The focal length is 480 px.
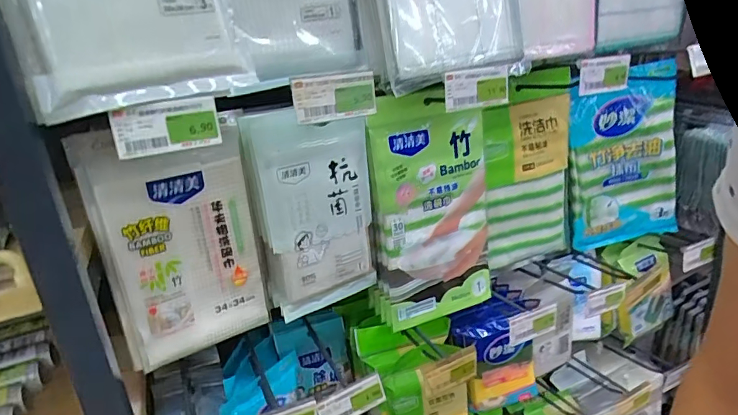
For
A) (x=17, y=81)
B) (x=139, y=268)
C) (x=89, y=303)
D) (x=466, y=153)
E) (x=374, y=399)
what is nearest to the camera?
(x=17, y=81)

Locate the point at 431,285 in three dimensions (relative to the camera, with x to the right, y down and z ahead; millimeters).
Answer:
(87, 108, 664)

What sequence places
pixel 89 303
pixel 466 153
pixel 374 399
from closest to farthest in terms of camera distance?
pixel 89 303
pixel 374 399
pixel 466 153

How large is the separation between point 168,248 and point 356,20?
32.6cm

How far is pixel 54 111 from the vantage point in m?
0.338

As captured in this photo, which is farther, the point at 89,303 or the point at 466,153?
the point at 466,153

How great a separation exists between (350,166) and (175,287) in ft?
0.774

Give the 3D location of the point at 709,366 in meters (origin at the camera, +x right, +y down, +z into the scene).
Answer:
(0.239, 0.112, 0.335)

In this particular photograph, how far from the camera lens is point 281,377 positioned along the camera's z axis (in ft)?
2.164

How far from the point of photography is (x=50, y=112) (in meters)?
0.338

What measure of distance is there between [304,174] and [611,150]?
53.6 cm

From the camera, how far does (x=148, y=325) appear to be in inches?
20.17

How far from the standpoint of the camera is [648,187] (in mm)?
807

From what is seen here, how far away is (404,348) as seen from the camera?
2.331 ft

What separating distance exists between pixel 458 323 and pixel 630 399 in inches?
13.95

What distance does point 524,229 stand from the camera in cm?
77.7

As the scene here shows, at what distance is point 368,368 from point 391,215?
25.7 cm

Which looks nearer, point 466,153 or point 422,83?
point 422,83

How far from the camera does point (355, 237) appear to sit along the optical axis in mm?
597

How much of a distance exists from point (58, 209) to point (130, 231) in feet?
0.395

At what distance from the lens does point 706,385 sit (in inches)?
13.19

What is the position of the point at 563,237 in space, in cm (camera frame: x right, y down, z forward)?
(32.8, 5.0, 80.9)
